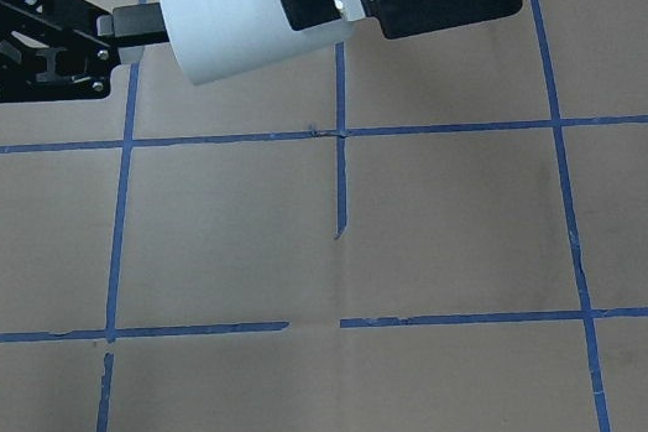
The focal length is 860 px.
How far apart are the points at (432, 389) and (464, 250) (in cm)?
16.1
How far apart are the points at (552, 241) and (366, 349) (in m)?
0.230
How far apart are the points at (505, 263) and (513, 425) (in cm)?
17.7
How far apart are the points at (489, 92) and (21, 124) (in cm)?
54.5
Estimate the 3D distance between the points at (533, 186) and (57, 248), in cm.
52.4
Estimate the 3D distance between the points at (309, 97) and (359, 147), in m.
0.092
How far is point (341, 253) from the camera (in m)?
0.915
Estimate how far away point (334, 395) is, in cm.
85.5
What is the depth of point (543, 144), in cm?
95.5
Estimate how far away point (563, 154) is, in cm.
95.1
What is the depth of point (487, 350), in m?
0.864
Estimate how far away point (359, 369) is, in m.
0.862
